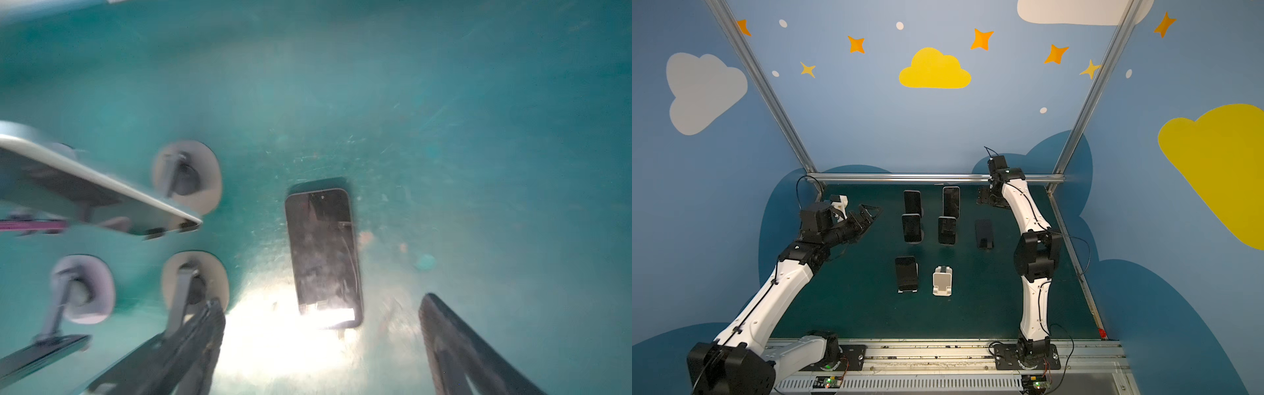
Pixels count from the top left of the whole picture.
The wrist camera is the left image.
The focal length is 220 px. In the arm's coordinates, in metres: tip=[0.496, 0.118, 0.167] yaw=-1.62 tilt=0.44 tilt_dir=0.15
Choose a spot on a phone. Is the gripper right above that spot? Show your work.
Phone: pixel (323, 252)
Where the gripper would land: (328, 226)
Offset right in the image ~ -0.006 m
Offset up in the image ~ -0.028 m
Image right, in the arm's axes = (cos(yaw), sin(yaw)) = (cos(-1.62), sin(-1.62)) = (-0.049, -0.999)
Image up, in the arm's axes = (-sin(yaw), cos(yaw)) = (0.999, -0.049)
Move = offset right * image right + offset up * image up = -0.006 * (-0.049, -0.999) + (-0.028) * (0.999, -0.049) = (-0.028, 0.007) m
New position = tip + move = (0.496, 0.118) + (-0.028, 0.007) = (0.468, 0.125) m
Distance to move = sqrt((-0.028)**2 + 0.007**2) = 0.029 m
Lined up (within 0.02 m)? 0.029 >= 0.02, so no
